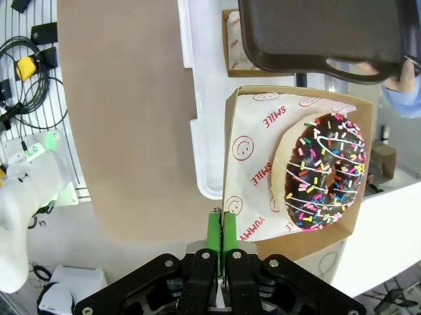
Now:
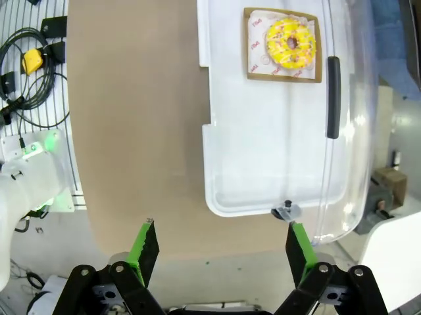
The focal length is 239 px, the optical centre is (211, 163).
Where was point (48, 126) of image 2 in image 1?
[47, 128]
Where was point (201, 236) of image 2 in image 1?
[196, 218]
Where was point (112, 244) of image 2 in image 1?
[117, 231]
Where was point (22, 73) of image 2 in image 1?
[16, 80]
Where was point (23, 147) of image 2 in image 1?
[25, 149]
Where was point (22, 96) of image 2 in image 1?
[19, 102]
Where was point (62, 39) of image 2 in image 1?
[52, 45]
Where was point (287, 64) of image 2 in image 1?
hidden
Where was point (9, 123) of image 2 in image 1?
[9, 128]
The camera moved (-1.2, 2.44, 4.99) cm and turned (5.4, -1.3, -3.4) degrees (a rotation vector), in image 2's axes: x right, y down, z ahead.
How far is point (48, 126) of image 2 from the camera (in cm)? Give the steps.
Same point in image 1: (47, 128)
Lens distortion: too large to triangulate
Depth ≈ 53.3 cm
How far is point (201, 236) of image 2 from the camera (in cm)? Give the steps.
Same point in image 1: (196, 218)
Lens distortion: small
Without the rotation = (196, 218) rotated by (-5.4, 1.3, 3.4) degrees = (197, 241)
Shift in y = 241 - 236 = 5 px, too small to triangulate
Depth ≈ 49.5 cm
